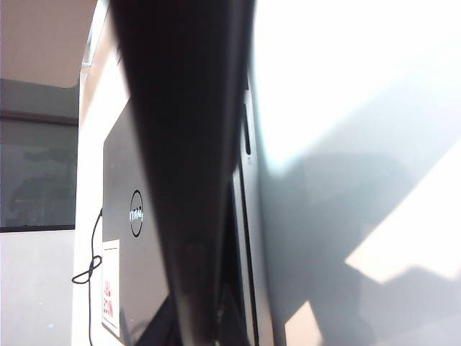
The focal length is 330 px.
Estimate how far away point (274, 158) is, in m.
0.148
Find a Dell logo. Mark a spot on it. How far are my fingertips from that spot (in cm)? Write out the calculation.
Where the fingertips would meet: at (204, 299), depth ≈ 9.6 cm
Dell logo: at (137, 213), depth ≈ 26.2 cm
Ahead = object depth - fingertip depth = 26.2 - 9.6 = 16.6 cm
Right of the fingertips ≈ -6.9 cm
Down from the fingertips ≈ -0.4 cm
Straight-line distance = sqrt(ahead^2 + right^2 + down^2) = sqrt(16.6^2 + (-6.9)^2 + (-0.4)^2) = 18.0 cm
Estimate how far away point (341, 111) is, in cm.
11.8
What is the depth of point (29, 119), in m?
3.126
